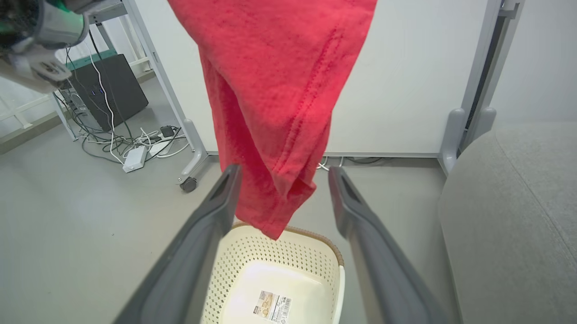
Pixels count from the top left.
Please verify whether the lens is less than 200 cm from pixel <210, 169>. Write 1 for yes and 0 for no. 1
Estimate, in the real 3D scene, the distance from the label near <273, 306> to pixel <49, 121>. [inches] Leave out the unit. 109.3
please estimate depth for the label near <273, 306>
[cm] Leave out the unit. 50.6
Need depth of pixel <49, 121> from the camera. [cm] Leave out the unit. 199.4
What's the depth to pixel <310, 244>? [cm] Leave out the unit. 48.9
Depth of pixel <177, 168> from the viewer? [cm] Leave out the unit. 107.3
